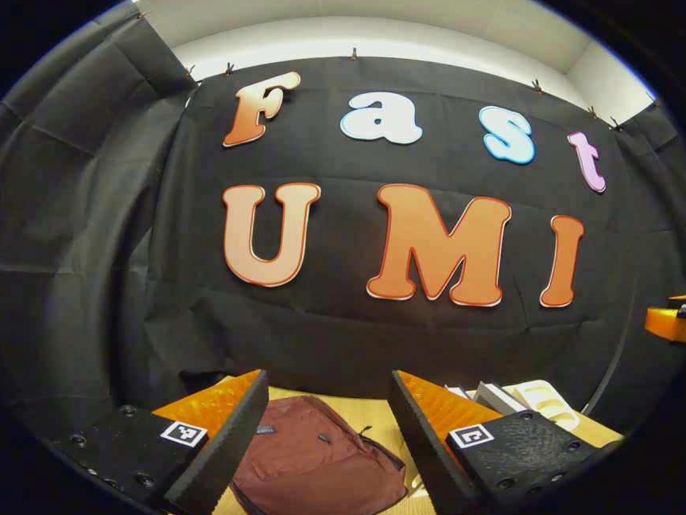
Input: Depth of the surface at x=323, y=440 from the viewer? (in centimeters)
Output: 40 centimeters.
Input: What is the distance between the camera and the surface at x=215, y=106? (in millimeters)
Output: 670 millimeters.
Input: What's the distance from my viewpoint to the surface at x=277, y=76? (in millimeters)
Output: 628 millimeters.
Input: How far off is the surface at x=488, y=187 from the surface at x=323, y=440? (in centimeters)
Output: 77 centimeters.
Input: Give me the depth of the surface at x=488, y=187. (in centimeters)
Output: 56 centimeters.
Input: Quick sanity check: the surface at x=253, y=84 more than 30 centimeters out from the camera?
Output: Yes.
